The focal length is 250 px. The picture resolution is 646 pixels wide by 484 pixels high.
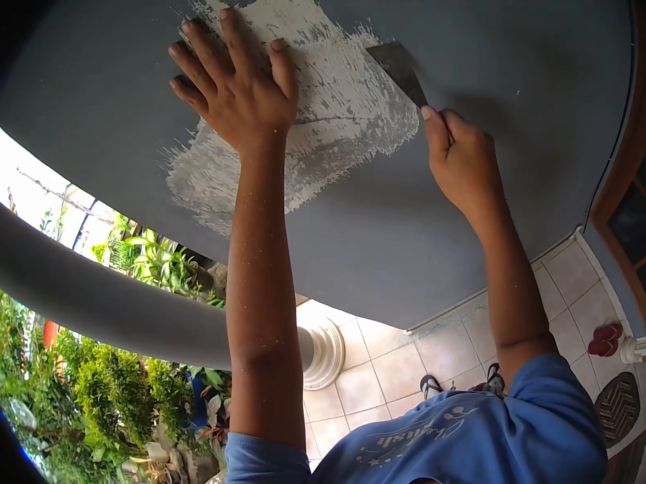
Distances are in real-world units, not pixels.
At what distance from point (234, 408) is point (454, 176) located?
0.33 m

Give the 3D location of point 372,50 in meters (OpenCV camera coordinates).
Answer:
(0.042, -0.187, 0.185)

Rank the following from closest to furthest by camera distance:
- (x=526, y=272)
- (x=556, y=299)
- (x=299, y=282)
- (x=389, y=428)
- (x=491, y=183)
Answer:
(x=491, y=183)
(x=526, y=272)
(x=389, y=428)
(x=299, y=282)
(x=556, y=299)

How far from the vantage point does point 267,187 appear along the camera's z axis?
240mm

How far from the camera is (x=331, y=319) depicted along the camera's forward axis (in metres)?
1.67

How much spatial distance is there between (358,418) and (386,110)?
1547 millimetres

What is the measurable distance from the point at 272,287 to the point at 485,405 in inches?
11.08

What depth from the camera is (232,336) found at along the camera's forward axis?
9.52 inches

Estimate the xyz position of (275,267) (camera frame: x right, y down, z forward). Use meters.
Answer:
(-0.048, 0.025, 0.248)

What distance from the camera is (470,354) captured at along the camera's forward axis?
3.480ft

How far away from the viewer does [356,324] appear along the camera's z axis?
5.121ft

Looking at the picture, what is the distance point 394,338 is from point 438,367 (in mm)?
331

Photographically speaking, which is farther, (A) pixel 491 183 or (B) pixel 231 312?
(B) pixel 231 312

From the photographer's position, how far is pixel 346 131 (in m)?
0.29

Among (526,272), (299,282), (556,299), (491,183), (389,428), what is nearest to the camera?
(491,183)

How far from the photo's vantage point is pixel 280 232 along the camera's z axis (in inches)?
10.17

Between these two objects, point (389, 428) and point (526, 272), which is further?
point (389, 428)

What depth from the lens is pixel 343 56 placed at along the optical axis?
8.36 inches

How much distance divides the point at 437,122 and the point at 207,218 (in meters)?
0.34

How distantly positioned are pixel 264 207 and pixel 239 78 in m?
0.13

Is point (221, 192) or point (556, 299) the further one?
point (556, 299)

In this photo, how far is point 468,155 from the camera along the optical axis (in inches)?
7.60

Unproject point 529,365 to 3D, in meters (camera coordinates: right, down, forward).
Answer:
(0.242, 0.148, 0.190)
